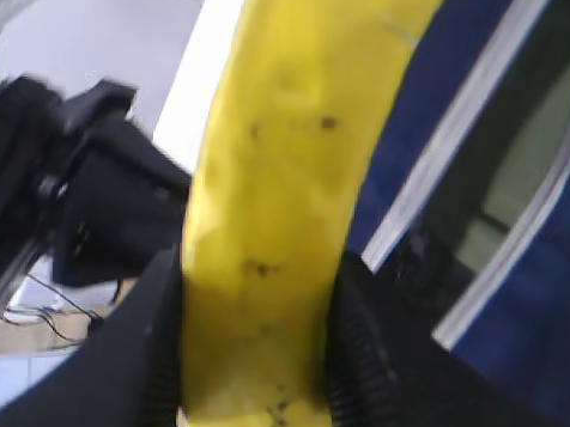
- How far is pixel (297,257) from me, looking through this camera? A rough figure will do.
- 10 cm
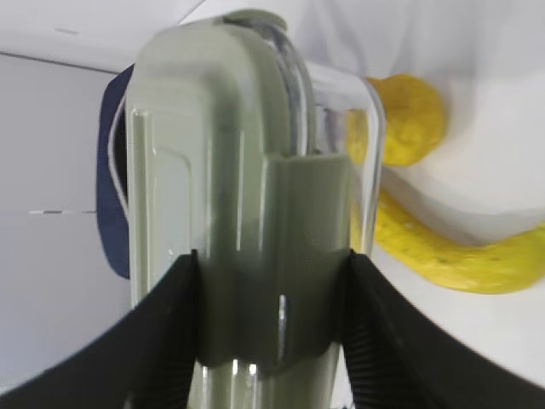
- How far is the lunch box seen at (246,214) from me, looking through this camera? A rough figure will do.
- 10 cm
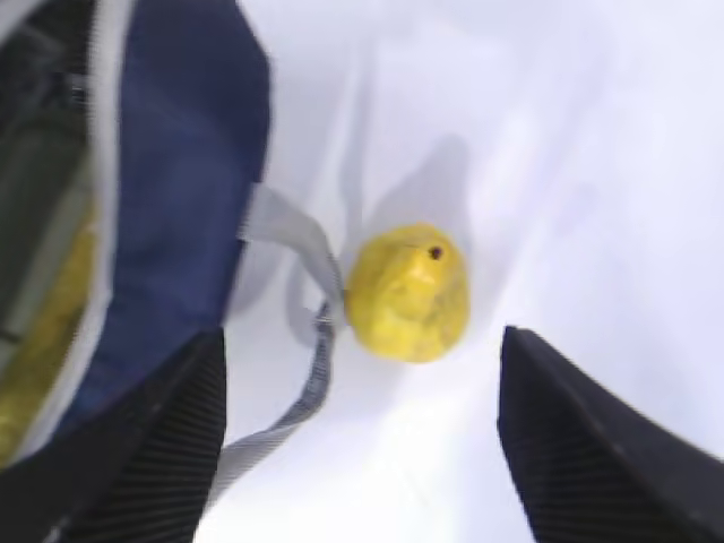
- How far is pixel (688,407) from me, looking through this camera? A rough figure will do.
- 27 cm
